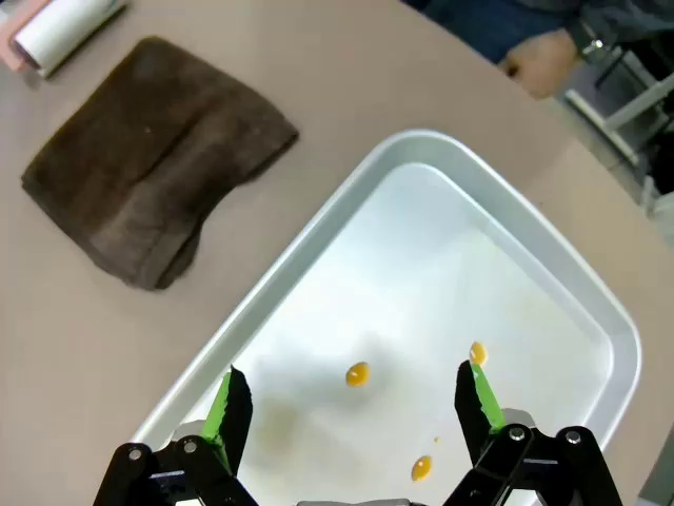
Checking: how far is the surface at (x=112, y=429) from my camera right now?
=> I'd estimate 0.217 m.
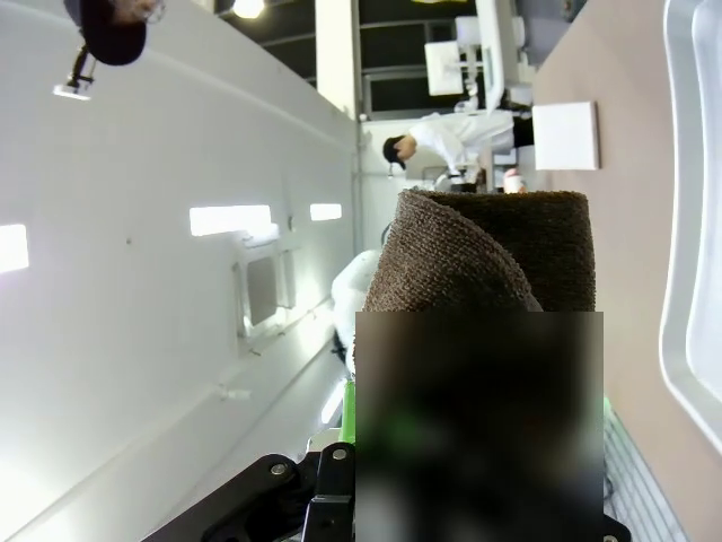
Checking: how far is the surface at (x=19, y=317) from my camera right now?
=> I'd estimate 1.227 m.
